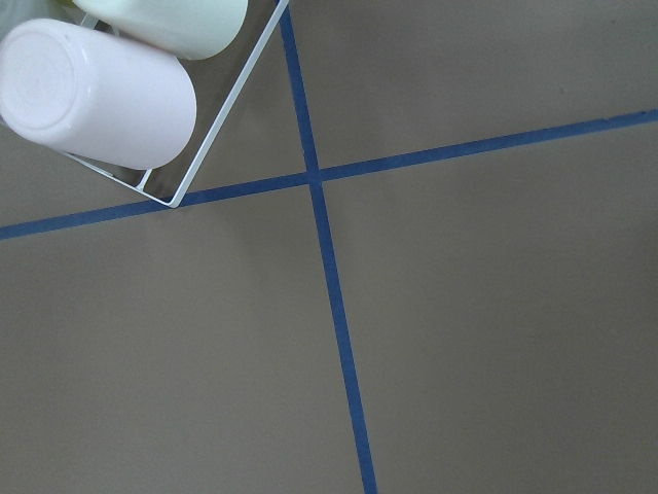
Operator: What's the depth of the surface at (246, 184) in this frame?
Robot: 37.5 cm
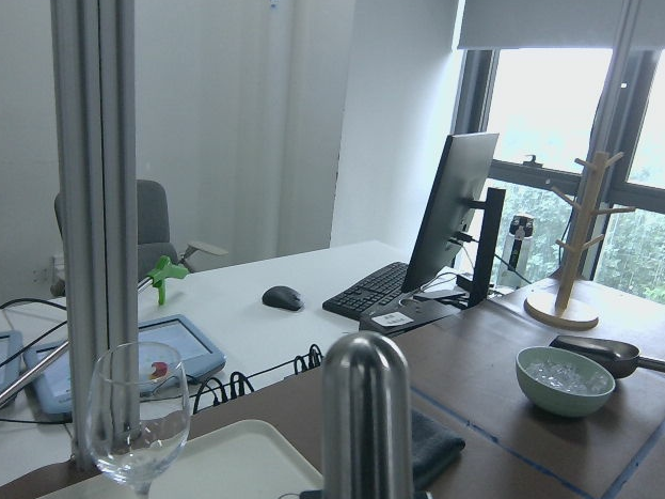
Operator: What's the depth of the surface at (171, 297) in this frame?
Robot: 121.5 cm
